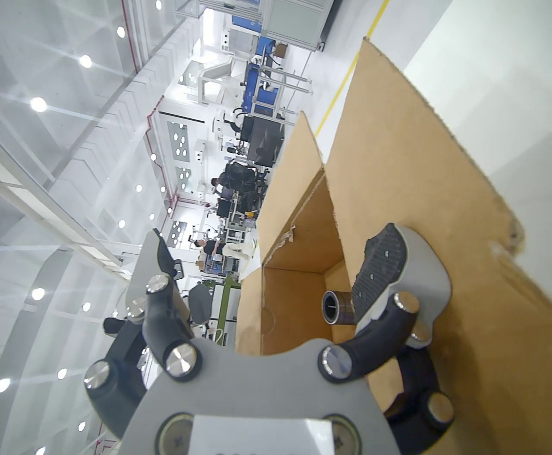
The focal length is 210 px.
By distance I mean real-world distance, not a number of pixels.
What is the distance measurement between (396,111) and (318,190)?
132 millimetres

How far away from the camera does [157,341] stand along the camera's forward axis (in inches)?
2.54

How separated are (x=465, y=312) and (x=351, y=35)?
2.839 m

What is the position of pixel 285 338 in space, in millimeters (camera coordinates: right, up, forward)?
(31, -244, 411)

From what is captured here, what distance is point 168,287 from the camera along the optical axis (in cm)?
8.2

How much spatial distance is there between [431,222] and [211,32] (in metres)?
7.145

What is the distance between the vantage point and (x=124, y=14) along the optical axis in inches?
144.78

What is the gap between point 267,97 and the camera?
9.597 ft

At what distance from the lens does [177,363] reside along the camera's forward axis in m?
0.055

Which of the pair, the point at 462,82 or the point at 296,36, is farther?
the point at 296,36

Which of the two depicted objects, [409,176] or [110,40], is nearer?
[409,176]

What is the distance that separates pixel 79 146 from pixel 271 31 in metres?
4.172

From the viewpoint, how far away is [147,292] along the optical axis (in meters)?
0.080

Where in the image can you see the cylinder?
[336, 306]

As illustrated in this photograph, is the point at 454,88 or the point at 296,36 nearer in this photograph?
the point at 454,88

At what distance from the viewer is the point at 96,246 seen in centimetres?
453.7

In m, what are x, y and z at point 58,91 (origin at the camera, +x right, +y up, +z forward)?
(-3.564, 2.161, 3.148)

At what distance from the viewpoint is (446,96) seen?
25.3cm
